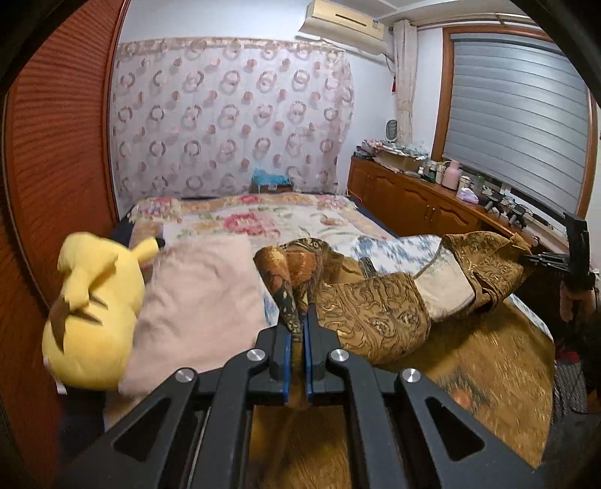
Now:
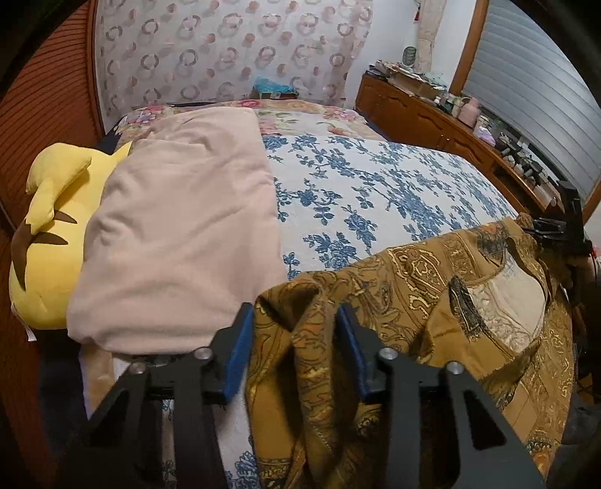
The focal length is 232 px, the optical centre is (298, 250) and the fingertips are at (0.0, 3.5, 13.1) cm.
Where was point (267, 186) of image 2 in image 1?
[259, 302]
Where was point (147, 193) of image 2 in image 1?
[178, 306]
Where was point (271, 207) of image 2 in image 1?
[261, 317]
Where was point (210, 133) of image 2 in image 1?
[217, 262]
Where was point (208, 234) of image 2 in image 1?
[221, 336]
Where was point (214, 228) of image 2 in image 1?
[224, 333]
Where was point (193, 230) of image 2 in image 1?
[211, 334]
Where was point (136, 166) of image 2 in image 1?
[168, 285]
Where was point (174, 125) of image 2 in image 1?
[190, 249]
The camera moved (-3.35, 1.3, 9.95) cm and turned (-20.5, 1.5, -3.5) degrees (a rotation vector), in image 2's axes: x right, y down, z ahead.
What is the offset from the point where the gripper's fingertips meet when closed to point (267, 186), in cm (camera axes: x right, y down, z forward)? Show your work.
Match in image 1: (259, 302)
Lens distortion: too large to triangulate
Depth by eye ≈ 18.7 cm
Right of the camera ≈ -2.6 cm
Down from the camera ≈ -5.3 cm
From the fingertips = (right, down, depth) − fingertips = (-2.6, -5.3, 18.7) − (0.0, 3.5, 13.1) = (-2.6, -8.8, 5.6) cm
Is that point where the fingertips would close? no
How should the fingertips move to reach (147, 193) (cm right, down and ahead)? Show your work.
Match in image 1: (178, 306)
Lens distortion: too large to triangulate
Depth by eye ≈ 14.4 cm
Right of the camera ≈ -11.4 cm
Down from the camera ≈ -4.3 cm
From the fingertips = (right, down, depth) − fingertips = (-11.4, -4.3, 14.4) − (0.0, 3.5, 13.1) = (-11.4, -7.8, 1.3) cm
Is that point where the fingertips would close? no
